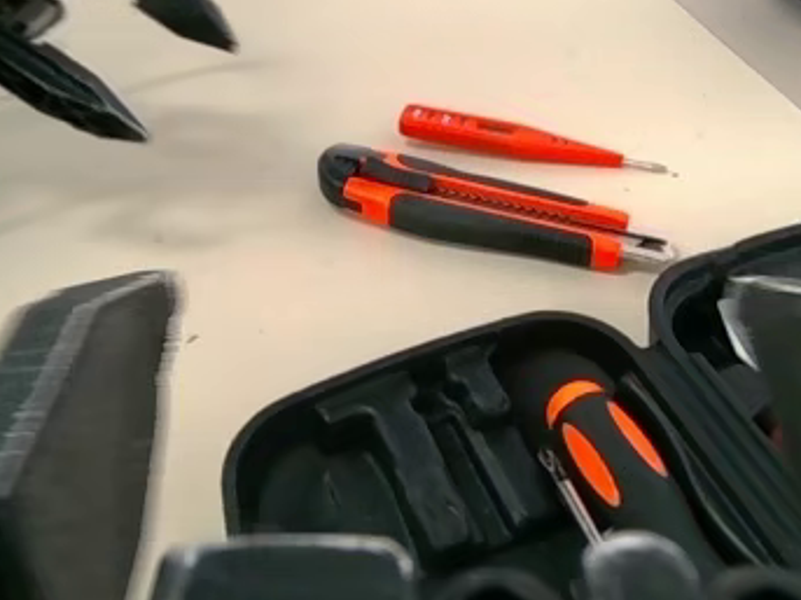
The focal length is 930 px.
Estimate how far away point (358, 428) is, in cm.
29.7
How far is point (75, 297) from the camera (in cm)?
8.4
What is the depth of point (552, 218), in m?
0.382
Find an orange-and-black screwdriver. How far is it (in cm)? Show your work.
Position in the image: (573, 414)
Opposite edges: (580, 492), (652, 440)
Size in the image = sqrt((652 - 580)**2 + (492 - 440)**2) = 89 px
Real size ~ 2.7 cm
Distance = focal length * real size / size in the image = 930 * 2.7 / 89 = 28.2 cm
